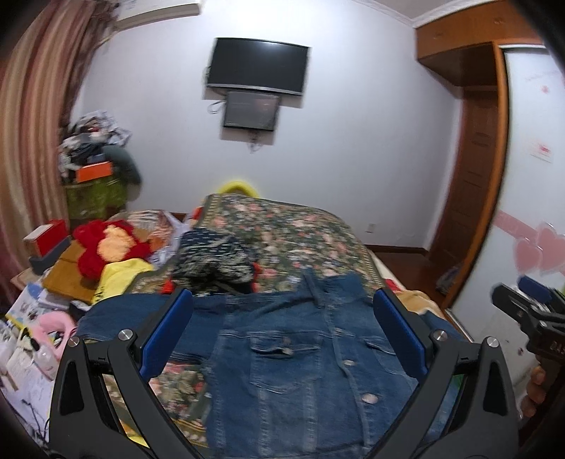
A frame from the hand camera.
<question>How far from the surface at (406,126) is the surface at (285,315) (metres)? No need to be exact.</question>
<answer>1.90</answer>
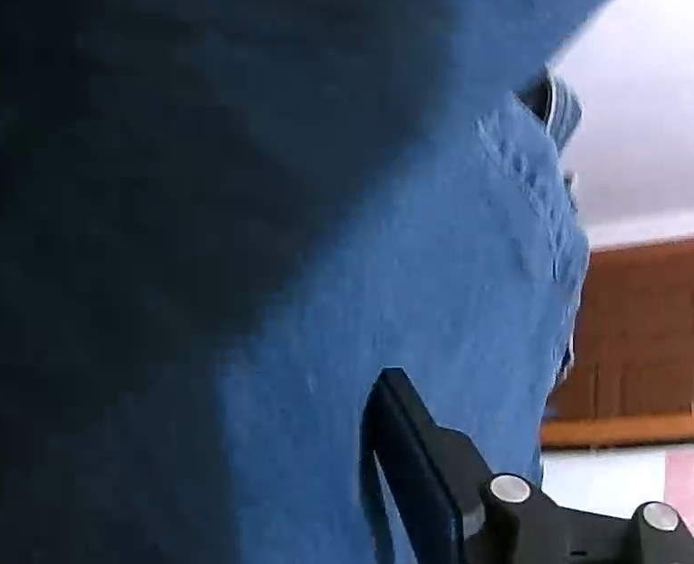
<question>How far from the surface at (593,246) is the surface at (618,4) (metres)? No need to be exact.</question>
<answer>1.09</answer>
